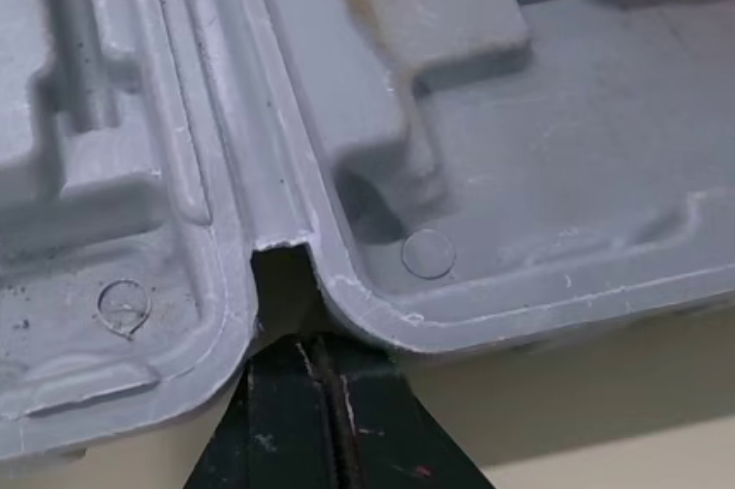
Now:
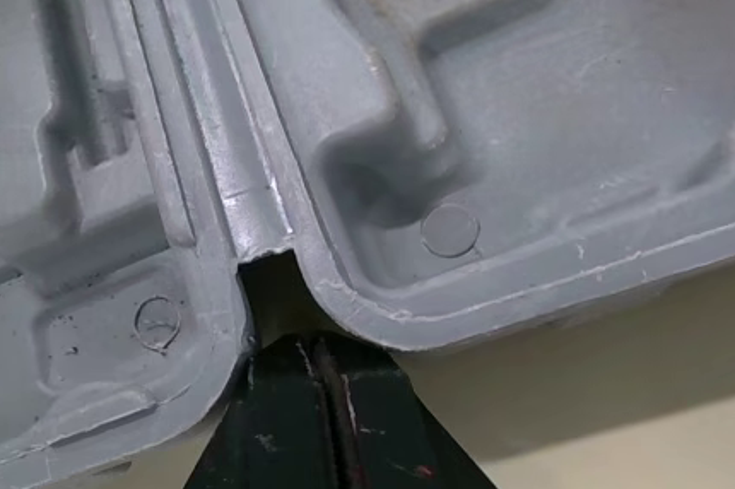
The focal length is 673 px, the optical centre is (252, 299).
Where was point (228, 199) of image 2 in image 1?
moved
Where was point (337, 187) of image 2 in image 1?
moved
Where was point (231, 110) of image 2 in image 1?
moved
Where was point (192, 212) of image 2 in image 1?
moved
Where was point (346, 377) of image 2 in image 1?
on the gripper
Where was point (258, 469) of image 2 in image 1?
on the gripper
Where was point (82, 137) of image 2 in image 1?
moved
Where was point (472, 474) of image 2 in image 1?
on the gripper
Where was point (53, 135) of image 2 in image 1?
moved
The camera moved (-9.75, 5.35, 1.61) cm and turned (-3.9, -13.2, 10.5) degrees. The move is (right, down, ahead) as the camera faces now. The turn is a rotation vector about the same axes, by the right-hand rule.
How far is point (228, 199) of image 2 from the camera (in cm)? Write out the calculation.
Same point in image 1: it moved, so can't triangulate
Depth by eye ≈ 9.2 cm
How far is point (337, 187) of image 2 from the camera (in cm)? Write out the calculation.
Same point in image 1: it moved, so can't triangulate
Depth by eye ≈ 9.7 cm
